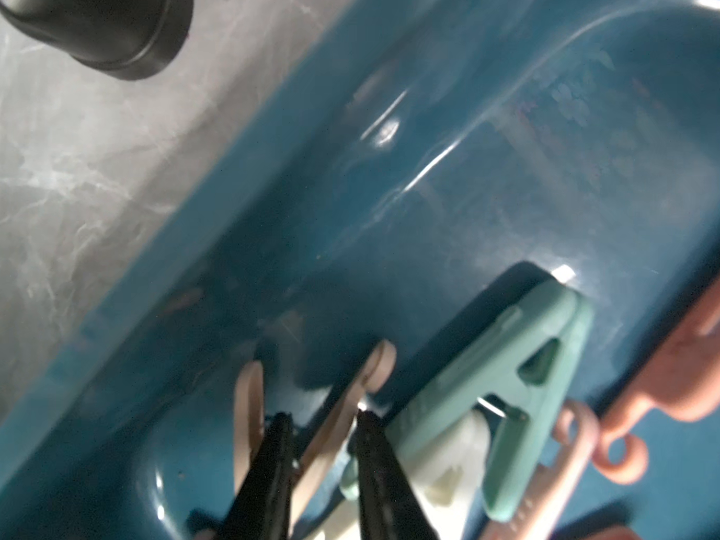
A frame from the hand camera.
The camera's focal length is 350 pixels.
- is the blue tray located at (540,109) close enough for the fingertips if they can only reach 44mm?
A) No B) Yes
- A
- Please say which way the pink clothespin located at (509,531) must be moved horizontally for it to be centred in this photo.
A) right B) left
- B
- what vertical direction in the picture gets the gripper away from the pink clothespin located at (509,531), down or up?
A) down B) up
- B
